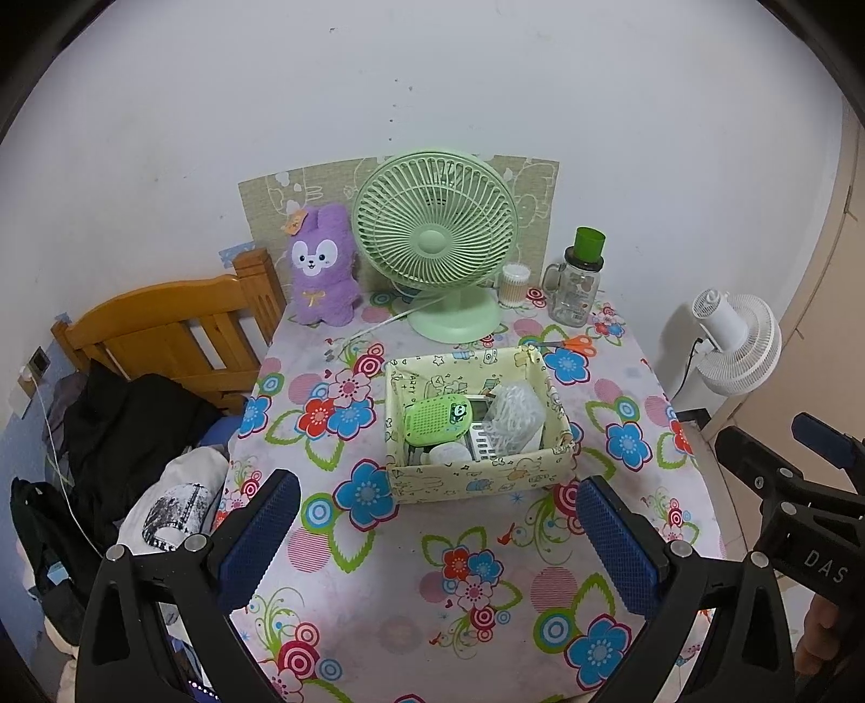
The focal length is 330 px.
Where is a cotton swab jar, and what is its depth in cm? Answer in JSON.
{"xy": [514, 284], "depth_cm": 60.2}
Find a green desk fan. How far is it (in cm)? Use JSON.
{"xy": [436, 238], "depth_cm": 38.2}
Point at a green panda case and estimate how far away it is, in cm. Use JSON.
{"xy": [439, 420], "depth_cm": 41.9}
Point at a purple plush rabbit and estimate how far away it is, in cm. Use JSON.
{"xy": [322, 265], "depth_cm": 53.5}
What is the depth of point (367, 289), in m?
0.681
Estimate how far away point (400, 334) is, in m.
0.591
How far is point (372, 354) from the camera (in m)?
0.559
